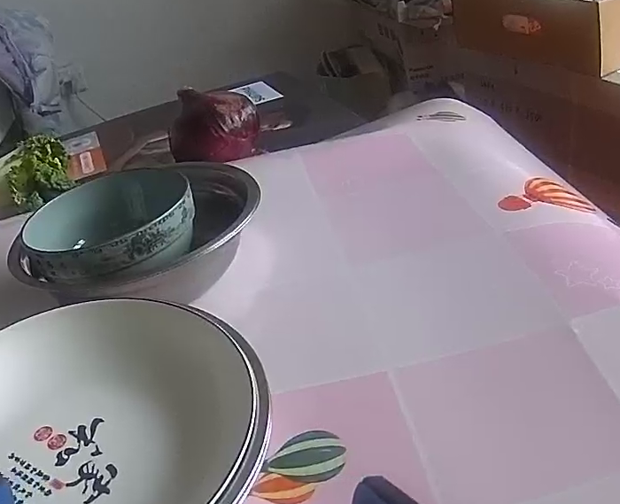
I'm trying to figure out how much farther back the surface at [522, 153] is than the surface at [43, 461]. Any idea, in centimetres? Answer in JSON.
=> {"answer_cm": 28.0}
